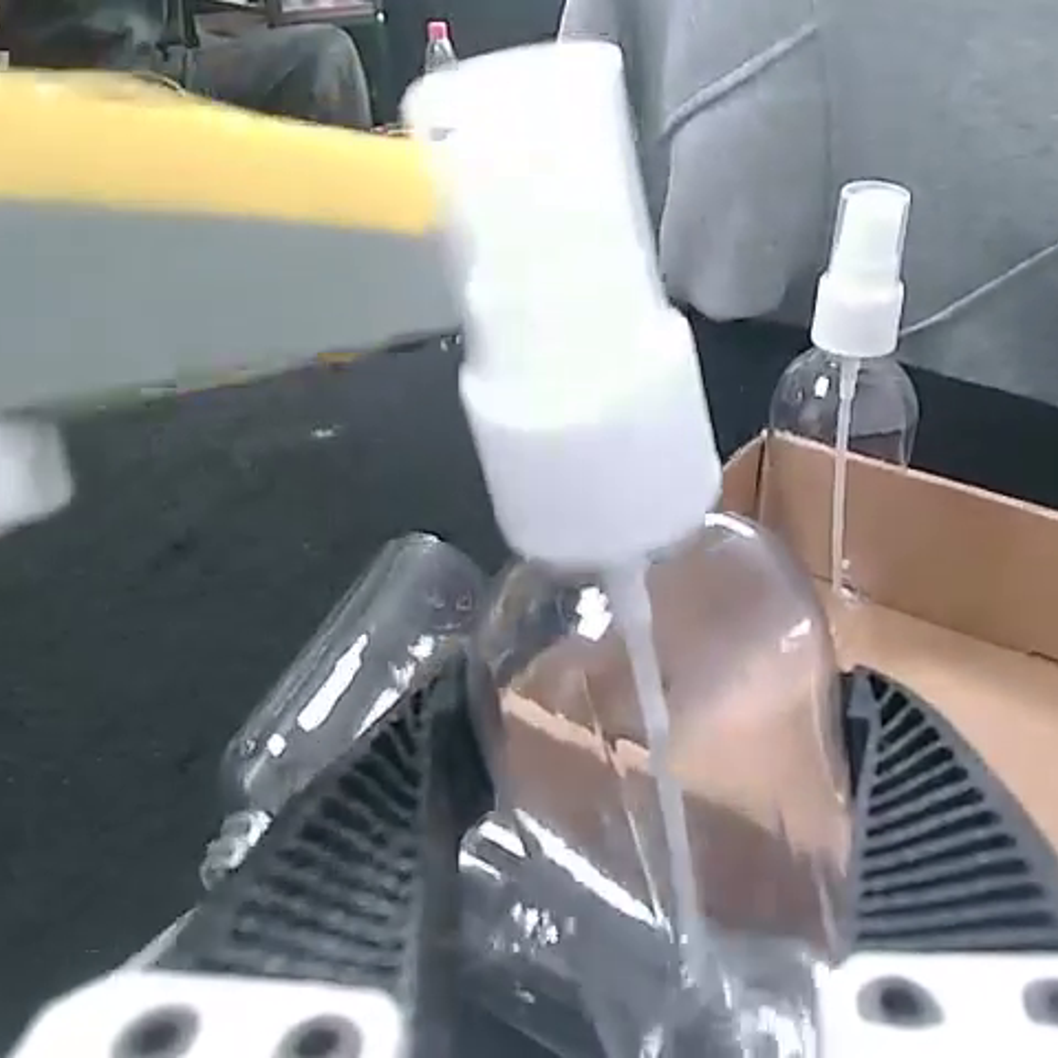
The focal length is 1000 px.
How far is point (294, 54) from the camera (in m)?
1.604
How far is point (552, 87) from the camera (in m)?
0.094
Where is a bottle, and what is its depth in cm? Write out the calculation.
Location: (849, 397)
Opposite edges: (790, 364), (918, 406)
Apparent size = √((918 - 790)² + (406 - 364)²) = 135 px
True size ≈ 3.9 cm
Distance = focal length · true size / apparent size = 1000 · 3.9 / 135 = 28.9 cm
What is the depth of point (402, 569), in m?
0.291
